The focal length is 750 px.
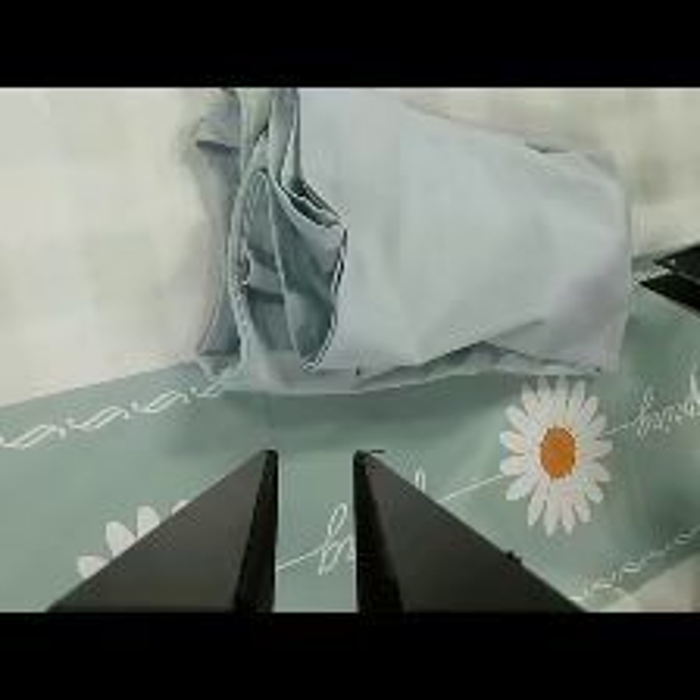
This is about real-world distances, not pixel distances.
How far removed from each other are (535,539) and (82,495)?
1.077ft

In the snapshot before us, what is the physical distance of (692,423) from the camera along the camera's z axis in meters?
0.653

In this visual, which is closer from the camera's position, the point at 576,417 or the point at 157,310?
the point at 157,310

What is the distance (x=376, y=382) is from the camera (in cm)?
48.2

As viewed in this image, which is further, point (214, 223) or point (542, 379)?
point (542, 379)

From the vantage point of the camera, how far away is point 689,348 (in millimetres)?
653

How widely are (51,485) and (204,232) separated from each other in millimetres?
161

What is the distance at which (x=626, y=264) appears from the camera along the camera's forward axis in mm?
529

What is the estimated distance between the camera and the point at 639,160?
24.55 inches

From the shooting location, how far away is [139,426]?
1.331 feet

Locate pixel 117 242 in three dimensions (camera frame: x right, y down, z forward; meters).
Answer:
(-0.112, -0.065, 0.404)

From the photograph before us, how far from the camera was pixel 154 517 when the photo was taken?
1.336 ft

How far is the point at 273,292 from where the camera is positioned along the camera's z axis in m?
0.419

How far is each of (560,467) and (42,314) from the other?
385 millimetres

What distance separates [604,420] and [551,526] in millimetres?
99

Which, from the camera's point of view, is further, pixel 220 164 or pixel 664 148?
pixel 664 148

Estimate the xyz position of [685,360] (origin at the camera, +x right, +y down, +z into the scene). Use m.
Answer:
(0.312, -0.001, 0.650)

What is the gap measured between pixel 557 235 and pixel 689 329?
0.241 metres

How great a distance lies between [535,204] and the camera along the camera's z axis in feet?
1.577

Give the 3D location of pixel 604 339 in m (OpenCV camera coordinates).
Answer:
(0.209, -0.017, 0.563)

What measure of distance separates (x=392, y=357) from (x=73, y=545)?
7.79 inches
